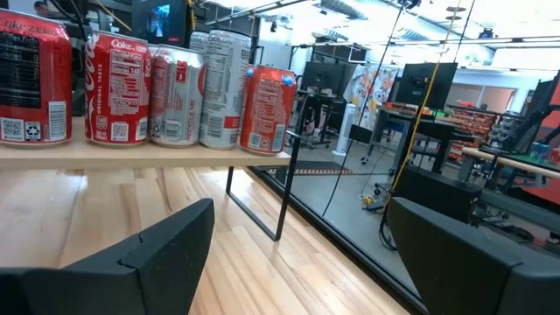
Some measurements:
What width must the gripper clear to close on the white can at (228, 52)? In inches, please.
2.0 in wide.

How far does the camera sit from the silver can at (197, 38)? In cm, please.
About 39.0 cm.

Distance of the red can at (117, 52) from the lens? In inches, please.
Its depth is about 11.7 in.

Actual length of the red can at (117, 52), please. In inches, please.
About 4.8 in, I think.

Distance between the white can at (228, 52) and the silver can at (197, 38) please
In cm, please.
roughly 6.7 cm

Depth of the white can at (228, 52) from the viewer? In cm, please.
Looks like 35.7 cm.

